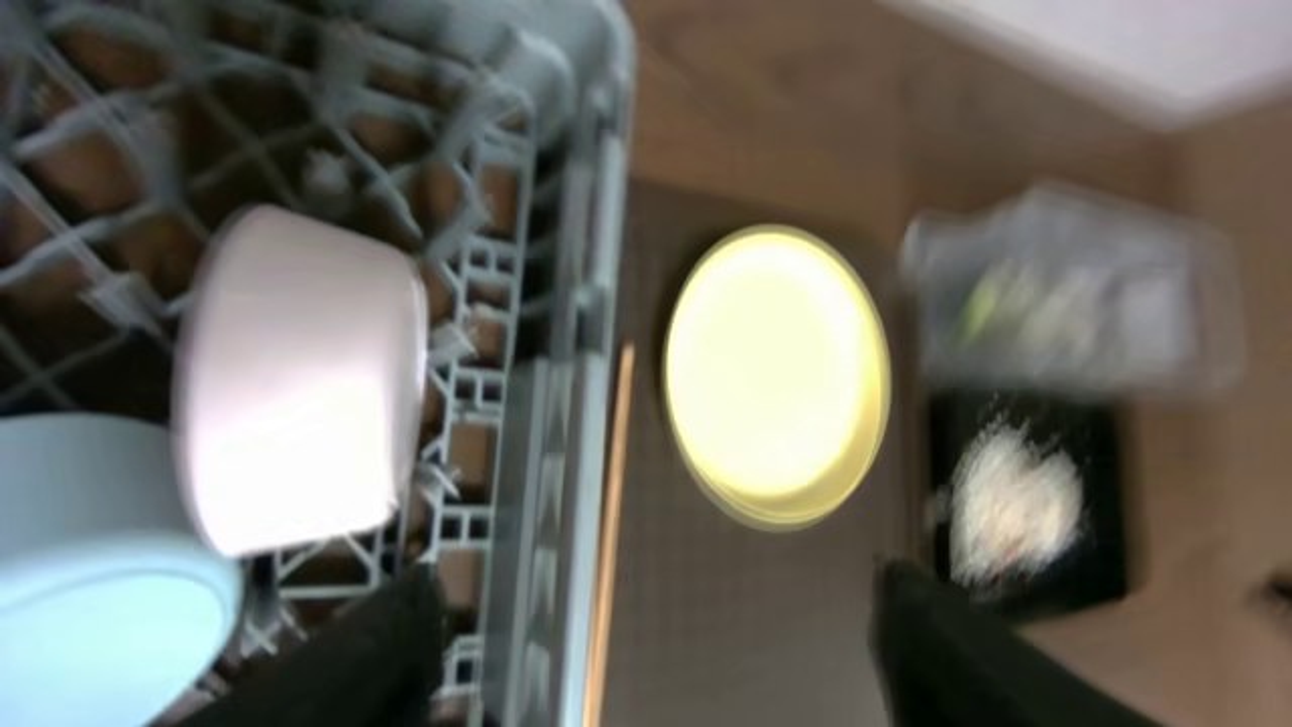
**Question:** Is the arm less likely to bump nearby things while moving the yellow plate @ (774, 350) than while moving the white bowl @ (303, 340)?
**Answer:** no

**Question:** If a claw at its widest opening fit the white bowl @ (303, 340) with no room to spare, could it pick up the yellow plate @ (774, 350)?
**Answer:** no

